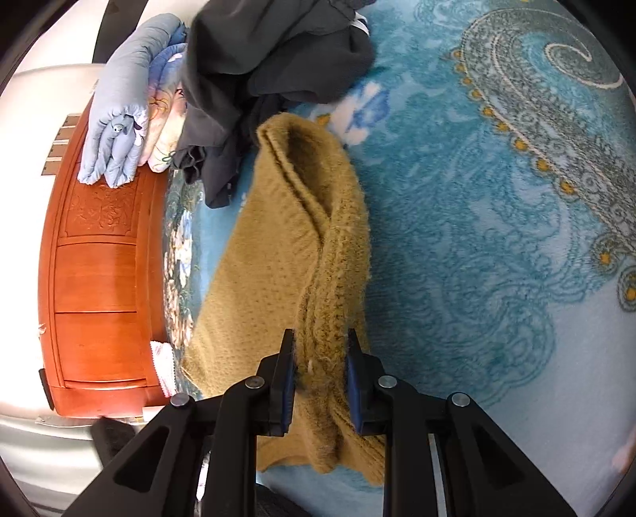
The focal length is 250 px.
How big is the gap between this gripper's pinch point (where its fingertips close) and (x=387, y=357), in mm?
49

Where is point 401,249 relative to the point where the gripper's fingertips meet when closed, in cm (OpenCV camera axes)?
(5.0, -5.1, 1.2)

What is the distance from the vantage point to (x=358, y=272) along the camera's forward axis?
0.121 m

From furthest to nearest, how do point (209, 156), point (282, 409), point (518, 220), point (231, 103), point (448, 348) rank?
point (209, 156) → point (231, 103) → point (448, 348) → point (518, 220) → point (282, 409)

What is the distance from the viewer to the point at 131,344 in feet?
2.292

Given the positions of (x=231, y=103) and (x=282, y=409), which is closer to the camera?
(x=282, y=409)

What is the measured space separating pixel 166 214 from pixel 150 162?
10.09 inches

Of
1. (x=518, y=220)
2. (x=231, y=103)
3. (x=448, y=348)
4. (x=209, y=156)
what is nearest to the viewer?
(x=518, y=220)

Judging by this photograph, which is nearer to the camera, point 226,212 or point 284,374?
point 284,374

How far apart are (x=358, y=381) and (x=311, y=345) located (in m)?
0.032

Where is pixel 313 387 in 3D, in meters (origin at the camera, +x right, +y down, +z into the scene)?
(-0.002, 0.047, 0.094)

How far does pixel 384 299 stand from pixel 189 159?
0.333m

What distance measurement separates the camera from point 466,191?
10.9 cm

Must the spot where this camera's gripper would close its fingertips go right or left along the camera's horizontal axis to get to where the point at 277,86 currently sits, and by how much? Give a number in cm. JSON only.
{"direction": "left", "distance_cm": 4.0}

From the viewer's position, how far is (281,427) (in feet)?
0.206

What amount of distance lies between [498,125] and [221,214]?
0.381 meters

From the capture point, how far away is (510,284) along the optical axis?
0.092 metres

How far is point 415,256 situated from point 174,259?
0.700 meters

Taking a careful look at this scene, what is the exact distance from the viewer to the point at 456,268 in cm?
11.5

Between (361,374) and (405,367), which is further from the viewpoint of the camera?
(405,367)

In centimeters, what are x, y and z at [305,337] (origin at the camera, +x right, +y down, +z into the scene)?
(-0.5, 2.8, 10.4)

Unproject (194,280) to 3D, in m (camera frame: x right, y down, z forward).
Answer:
(-0.268, 0.014, 0.487)

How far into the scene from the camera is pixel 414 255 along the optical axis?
13.4 cm

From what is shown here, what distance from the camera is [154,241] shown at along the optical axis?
2.681 ft

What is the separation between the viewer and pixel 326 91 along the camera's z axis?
0.571ft

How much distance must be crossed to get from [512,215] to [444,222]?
1.56 inches

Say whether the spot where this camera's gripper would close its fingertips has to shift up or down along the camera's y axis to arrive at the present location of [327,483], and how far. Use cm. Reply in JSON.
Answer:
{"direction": "down", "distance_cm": 17.8}
